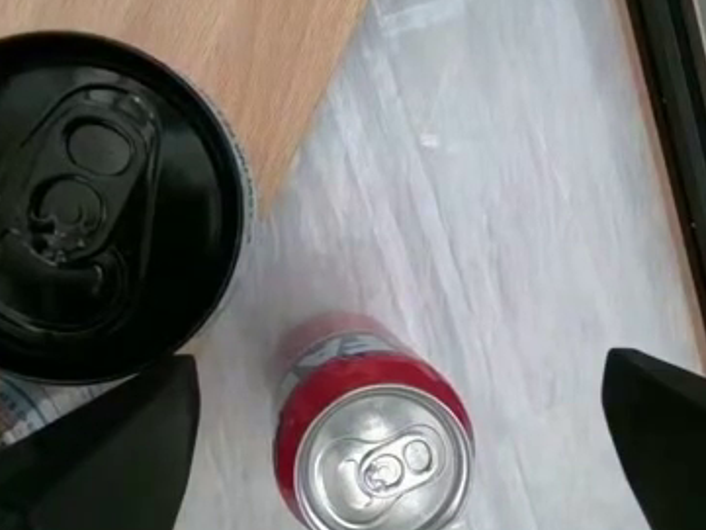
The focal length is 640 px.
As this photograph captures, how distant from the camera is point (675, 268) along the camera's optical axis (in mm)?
332

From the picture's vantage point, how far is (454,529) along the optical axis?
0.325 metres

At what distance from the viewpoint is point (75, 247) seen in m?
0.102

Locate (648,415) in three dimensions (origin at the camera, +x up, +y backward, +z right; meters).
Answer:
(-0.023, -0.097, 0.045)

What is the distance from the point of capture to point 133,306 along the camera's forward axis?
4.08 inches

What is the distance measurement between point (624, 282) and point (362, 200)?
143mm

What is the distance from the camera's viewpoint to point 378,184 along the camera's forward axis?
308mm

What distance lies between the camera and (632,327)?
1.085 ft

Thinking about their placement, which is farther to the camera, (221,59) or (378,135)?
(378,135)

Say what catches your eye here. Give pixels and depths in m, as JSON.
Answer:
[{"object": "red can", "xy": [372, 460], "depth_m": 0.189}]

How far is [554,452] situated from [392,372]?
17.4 cm

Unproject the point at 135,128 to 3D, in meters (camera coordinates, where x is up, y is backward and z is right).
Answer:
(0.022, -0.102, -0.035)

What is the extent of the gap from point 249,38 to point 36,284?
0.175m

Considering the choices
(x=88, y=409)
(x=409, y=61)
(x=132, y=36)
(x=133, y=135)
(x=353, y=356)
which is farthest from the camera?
(x=409, y=61)

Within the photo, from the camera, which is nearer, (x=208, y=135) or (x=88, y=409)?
(x=88, y=409)

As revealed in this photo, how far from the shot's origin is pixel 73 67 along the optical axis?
9.9cm

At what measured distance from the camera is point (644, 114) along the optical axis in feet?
1.064
